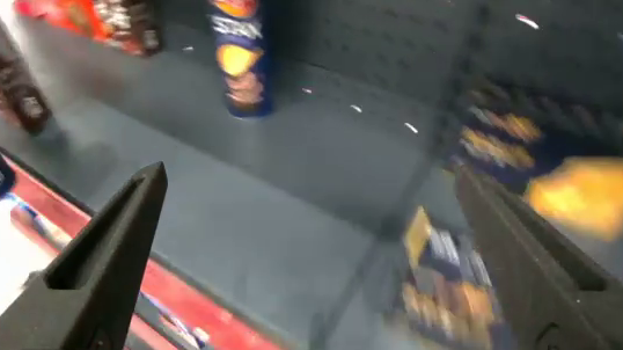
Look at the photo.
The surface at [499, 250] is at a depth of 10 cm.
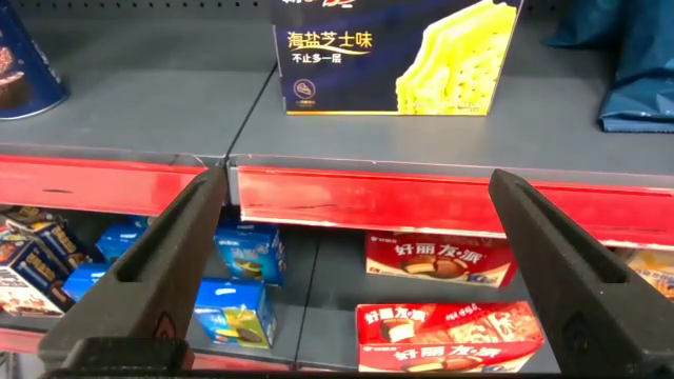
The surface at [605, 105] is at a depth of 26 cm.
